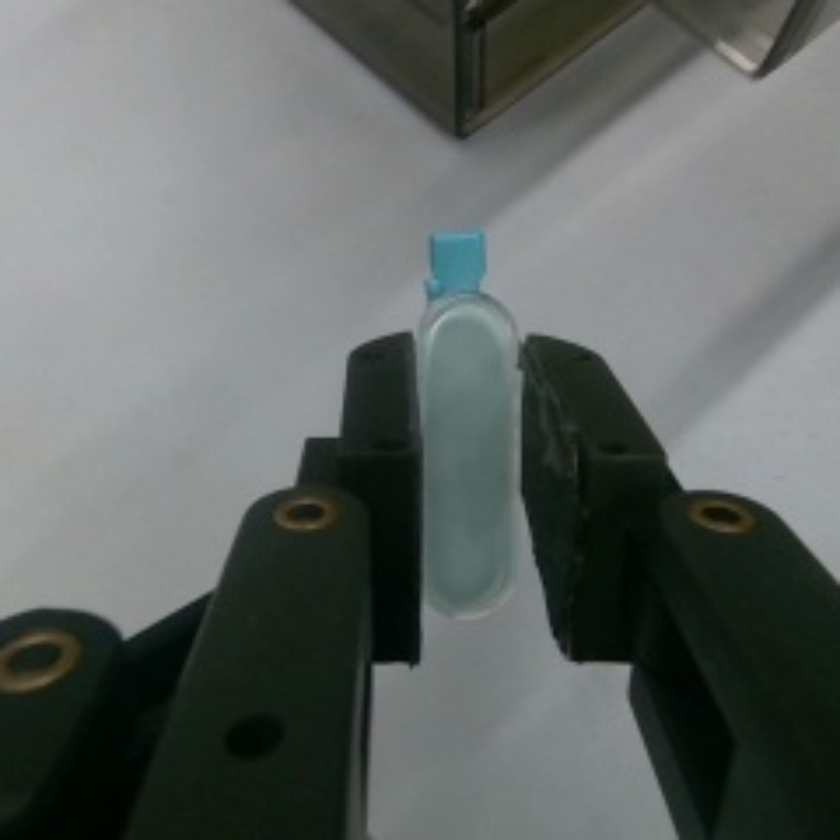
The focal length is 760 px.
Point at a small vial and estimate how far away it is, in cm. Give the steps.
Location: (467, 334)
Edges: (469, 232), (469, 614)
Size in the image = 614 - 232 = 382 px
Actual size: about 5.0 cm
Depth = focal length * actual size / size in the image = 760 * 5.0 / 382 = 9.9 cm
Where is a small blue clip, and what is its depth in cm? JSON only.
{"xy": [460, 250], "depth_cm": 10.2}
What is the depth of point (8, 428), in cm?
17.7
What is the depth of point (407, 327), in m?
0.18
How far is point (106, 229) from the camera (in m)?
0.20
